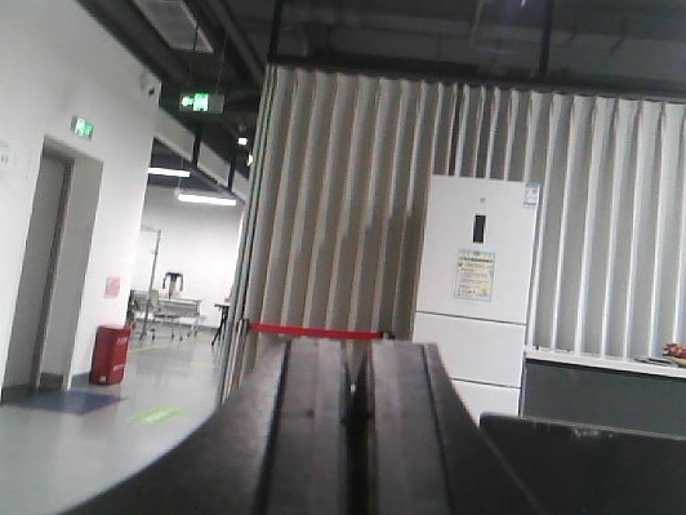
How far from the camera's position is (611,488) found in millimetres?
831

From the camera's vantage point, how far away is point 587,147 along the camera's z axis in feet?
13.151

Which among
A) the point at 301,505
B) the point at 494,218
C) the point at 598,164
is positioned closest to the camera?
the point at 301,505

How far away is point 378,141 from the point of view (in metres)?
4.203

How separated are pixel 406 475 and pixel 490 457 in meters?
0.012

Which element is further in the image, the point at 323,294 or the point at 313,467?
the point at 323,294

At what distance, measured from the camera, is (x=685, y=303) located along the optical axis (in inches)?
151.74

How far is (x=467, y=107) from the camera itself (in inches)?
163.22

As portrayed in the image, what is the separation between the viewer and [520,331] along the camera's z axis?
328.7cm

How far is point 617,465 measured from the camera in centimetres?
83.7

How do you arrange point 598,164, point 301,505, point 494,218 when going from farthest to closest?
point 598,164 → point 494,218 → point 301,505

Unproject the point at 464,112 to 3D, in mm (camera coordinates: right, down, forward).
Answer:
(804, -953, 4143)

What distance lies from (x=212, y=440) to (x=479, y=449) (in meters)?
0.035

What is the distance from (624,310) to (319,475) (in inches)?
165.88

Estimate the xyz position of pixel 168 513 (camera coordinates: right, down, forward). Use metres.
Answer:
(-0.019, 0.028, 0.070)

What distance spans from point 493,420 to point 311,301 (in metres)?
3.330

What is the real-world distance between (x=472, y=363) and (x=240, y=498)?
3.348 metres

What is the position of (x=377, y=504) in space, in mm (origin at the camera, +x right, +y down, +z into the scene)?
(4, 28, 73)

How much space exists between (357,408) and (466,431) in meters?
0.019

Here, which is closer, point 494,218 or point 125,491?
point 125,491

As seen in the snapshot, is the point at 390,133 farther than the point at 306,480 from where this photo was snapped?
Yes

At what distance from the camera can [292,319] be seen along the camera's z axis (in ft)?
13.669

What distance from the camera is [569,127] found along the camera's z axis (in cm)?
403.7
